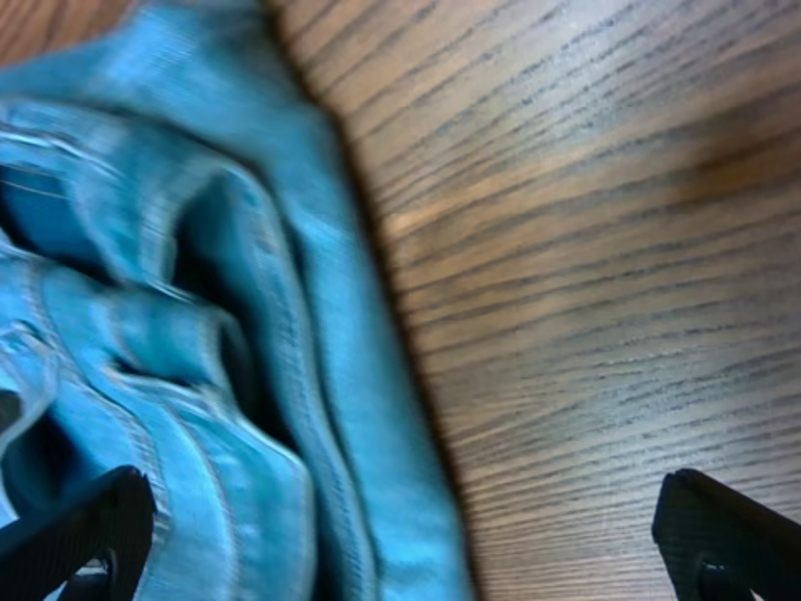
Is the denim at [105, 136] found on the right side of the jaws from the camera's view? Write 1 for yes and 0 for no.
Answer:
0
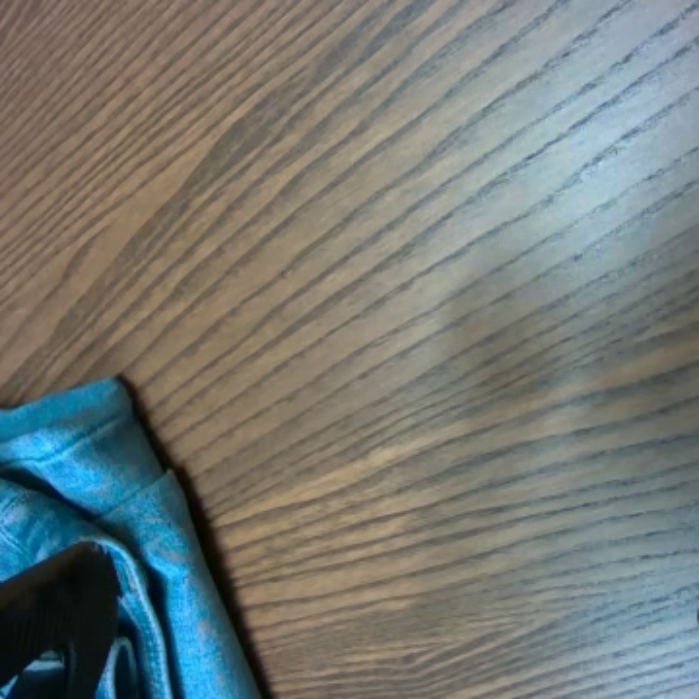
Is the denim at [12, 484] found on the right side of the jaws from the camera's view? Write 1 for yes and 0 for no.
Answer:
0
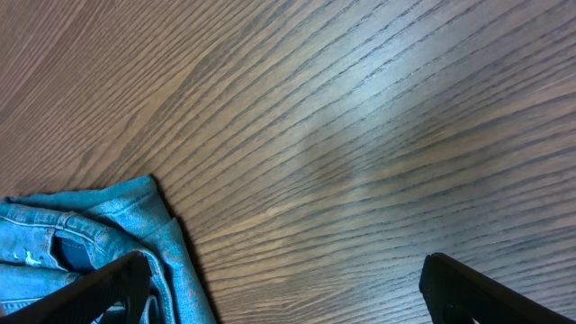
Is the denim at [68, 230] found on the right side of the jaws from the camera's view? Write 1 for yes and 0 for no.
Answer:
0
